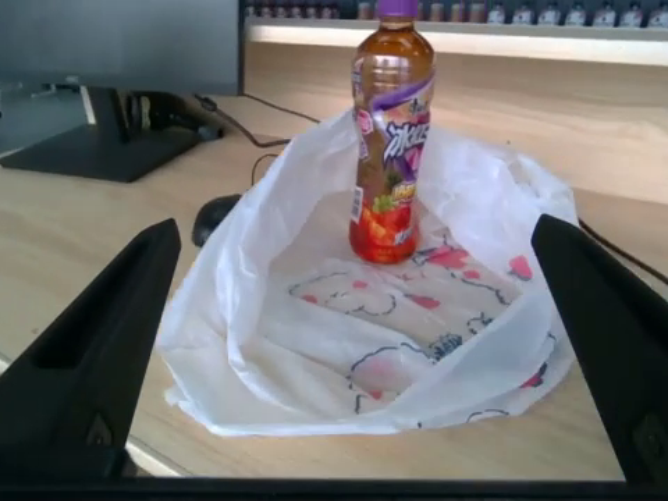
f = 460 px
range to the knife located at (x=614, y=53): not in this picture
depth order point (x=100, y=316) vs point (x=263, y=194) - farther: point (x=263, y=194)
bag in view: Y
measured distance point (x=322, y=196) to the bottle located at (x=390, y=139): 13 cm
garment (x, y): no garment in view
